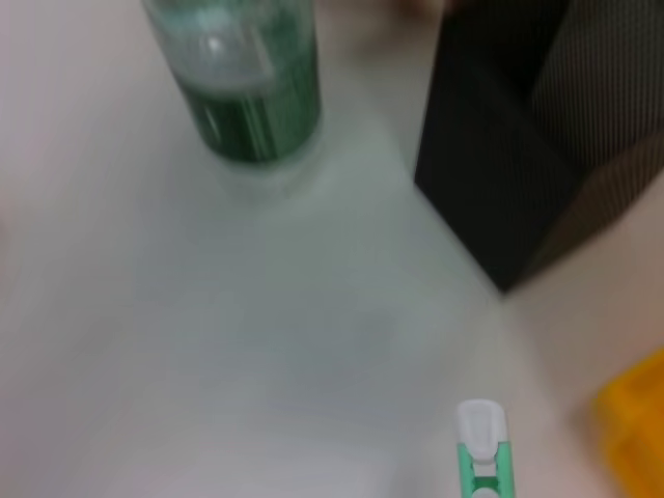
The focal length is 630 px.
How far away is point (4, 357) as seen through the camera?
298 mm

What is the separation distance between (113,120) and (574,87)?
23.7 cm

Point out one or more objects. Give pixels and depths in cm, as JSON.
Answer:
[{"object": "pen holder", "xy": [520, 176], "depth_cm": 22.7}, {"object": "bottle", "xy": [249, 92], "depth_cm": 24.1}]

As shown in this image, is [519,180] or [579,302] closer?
[519,180]

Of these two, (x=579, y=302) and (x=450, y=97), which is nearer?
(x=450, y=97)

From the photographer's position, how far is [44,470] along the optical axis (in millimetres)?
278

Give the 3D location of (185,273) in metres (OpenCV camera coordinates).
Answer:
(-0.076, 0.011, 0.310)

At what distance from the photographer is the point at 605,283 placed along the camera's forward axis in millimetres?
300

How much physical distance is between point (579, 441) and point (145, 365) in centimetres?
19.7

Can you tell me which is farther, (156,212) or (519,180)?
(156,212)

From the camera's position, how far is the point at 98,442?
0.282 meters

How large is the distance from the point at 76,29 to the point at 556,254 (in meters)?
0.292

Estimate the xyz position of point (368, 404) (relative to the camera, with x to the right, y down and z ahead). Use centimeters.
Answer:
(1.3, 6.9, 28.4)

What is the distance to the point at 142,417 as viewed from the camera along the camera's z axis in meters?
0.285

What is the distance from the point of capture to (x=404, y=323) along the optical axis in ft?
0.974

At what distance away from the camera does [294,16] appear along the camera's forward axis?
0.226m

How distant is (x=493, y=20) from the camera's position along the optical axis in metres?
0.220

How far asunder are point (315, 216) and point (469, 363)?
0.342 feet
